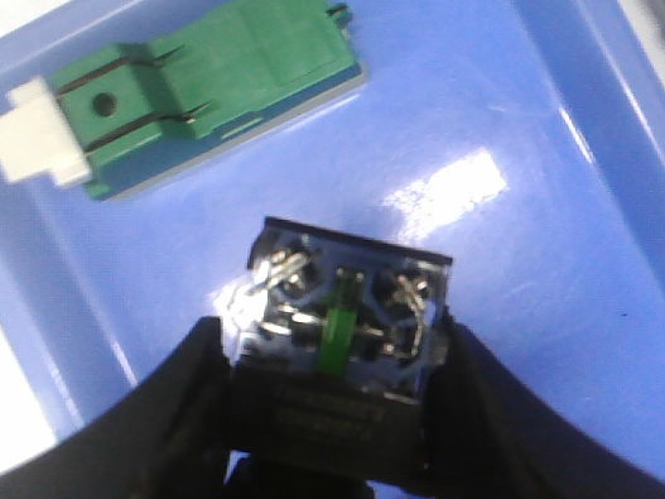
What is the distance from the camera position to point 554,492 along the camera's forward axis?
69 mm

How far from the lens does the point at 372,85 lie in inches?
10.01

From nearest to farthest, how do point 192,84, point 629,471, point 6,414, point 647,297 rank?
point 629,471 → point 192,84 → point 647,297 → point 6,414

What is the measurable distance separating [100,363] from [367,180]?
0.436 ft

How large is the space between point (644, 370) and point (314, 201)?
149 mm

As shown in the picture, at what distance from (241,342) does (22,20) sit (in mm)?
218

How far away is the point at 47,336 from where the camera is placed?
24.2 cm

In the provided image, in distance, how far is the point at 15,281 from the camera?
24.1 centimetres

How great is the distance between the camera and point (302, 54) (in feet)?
0.737

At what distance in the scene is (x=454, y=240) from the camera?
25.3cm

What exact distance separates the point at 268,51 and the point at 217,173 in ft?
0.193

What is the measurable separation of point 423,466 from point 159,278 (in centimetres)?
17.6

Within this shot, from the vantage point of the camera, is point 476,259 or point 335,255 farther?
point 476,259

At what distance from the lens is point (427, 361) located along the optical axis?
11.4cm

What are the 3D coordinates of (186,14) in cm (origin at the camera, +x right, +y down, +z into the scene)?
(-5.6, -9.0, 23.6)

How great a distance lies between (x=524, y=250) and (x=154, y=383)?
18.8 centimetres

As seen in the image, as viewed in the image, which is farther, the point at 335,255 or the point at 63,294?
the point at 63,294

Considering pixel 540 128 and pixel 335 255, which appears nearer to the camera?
pixel 335 255

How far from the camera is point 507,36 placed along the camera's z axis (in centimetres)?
25.0

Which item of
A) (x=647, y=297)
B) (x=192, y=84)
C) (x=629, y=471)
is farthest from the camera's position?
(x=647, y=297)

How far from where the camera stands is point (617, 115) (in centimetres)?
23.0

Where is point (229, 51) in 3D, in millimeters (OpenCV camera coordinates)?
(-38, -73, 225)

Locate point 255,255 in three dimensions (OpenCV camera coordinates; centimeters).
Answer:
(-1.5, 0.1, 11.7)
